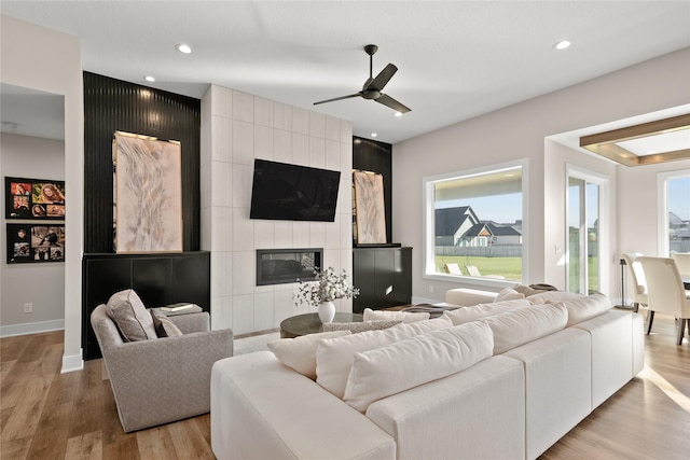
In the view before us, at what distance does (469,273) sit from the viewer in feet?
18.1

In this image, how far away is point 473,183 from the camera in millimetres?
5469

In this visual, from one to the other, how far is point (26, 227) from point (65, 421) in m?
3.19

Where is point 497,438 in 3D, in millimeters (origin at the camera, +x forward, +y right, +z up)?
(1487, 667, -915)

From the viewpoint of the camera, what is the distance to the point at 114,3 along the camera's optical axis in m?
2.61

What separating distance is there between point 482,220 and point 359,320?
3.05m

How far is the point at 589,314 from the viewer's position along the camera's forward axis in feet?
8.04

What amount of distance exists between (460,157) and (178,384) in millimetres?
4798

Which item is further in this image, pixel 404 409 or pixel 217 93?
pixel 217 93

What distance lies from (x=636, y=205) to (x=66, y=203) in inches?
312

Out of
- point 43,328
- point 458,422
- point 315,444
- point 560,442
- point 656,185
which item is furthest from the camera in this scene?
point 656,185

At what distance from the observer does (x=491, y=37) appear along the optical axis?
3.06 metres

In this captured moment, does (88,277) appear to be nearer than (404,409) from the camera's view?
No

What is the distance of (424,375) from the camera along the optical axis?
134 cm

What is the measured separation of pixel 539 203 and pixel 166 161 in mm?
4695

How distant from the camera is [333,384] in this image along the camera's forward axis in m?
1.38

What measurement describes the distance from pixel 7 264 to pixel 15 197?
82cm

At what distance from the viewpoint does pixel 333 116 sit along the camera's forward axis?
201 inches

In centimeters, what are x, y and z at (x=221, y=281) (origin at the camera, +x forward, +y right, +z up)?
(406, -147, -62)

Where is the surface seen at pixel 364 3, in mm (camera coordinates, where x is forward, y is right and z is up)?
(2627, 154, 1749)

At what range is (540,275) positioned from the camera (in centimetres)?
435

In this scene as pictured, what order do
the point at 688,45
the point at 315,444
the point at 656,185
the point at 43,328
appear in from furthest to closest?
the point at 656,185
the point at 43,328
the point at 688,45
the point at 315,444
